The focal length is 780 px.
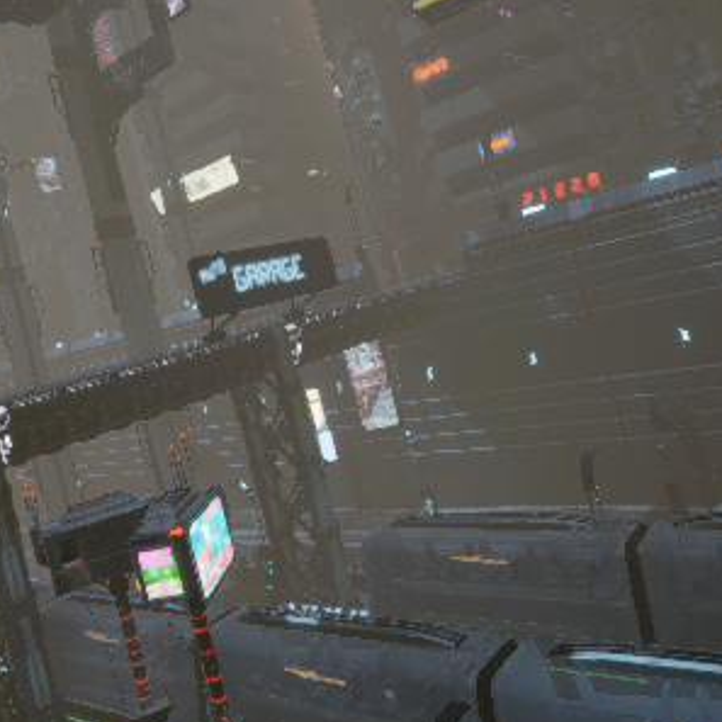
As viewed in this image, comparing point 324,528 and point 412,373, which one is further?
point 412,373

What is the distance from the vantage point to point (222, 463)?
53560 mm

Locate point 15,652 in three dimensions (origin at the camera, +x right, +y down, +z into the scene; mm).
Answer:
(-9587, 8011, 20792)

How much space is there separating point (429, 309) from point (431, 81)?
1711cm

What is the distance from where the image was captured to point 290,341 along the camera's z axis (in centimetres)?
3247

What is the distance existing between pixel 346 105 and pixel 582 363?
26104mm

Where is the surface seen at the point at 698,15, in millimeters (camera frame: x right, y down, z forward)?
(18088, -19340, 45963)

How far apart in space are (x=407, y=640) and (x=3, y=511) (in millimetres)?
11366

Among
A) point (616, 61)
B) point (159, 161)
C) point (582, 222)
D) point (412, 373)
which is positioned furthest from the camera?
point (159, 161)

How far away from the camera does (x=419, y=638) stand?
18078 mm

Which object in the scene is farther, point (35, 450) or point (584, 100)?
point (584, 100)

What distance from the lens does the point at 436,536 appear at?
130 feet

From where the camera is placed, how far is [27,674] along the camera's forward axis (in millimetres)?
20947

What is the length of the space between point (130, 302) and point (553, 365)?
68.0ft

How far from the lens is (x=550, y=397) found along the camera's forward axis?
40.2 meters

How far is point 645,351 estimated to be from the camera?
124ft

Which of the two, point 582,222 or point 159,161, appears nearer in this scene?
point 582,222

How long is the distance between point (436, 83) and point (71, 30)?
2348 centimetres

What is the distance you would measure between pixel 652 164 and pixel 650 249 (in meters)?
13.5

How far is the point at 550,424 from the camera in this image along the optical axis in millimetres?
40587

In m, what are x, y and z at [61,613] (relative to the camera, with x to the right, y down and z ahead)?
(-10.56, 8.79, 26.56)

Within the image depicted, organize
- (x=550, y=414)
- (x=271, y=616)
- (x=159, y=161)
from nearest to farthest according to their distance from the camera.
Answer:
1. (x=271, y=616)
2. (x=550, y=414)
3. (x=159, y=161)

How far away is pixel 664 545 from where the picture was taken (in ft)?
74.6
